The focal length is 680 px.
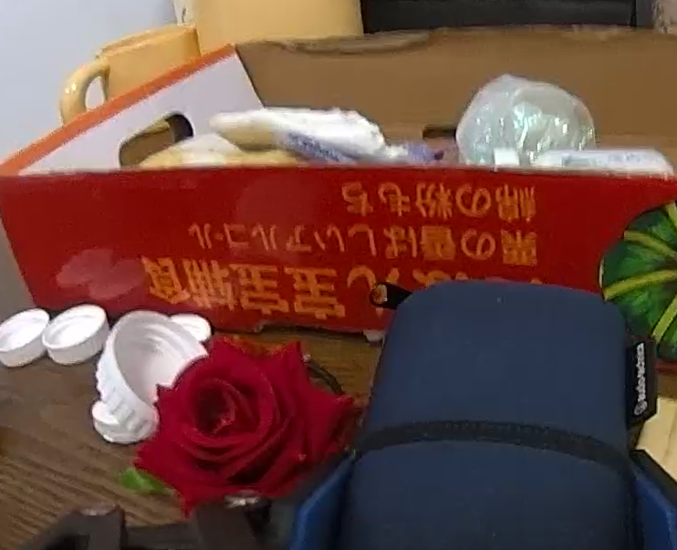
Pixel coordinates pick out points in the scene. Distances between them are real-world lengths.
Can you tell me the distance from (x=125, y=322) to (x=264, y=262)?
53 mm

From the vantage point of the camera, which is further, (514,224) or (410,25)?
(410,25)

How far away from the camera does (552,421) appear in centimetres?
11.1

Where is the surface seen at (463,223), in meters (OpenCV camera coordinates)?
(0.036, -0.015, 0.198)

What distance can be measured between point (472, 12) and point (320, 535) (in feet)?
1.82

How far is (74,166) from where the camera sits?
0.32 meters

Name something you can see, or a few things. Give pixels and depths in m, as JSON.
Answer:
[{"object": "red box", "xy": [413, 249], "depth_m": 0.210}]

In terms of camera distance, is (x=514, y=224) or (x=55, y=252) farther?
(x=55, y=252)

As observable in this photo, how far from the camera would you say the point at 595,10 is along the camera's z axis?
1.692 feet

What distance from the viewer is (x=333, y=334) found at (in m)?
0.25

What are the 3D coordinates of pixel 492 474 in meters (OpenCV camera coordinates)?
(0.024, 0.032, 0.104)

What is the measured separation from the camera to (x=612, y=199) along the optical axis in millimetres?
175

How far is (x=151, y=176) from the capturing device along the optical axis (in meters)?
0.23

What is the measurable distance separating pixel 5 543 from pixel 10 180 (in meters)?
0.15

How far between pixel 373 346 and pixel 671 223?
0.11 meters

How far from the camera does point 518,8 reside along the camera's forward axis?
1.793 ft

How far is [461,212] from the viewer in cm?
19.6

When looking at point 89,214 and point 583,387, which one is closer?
point 583,387
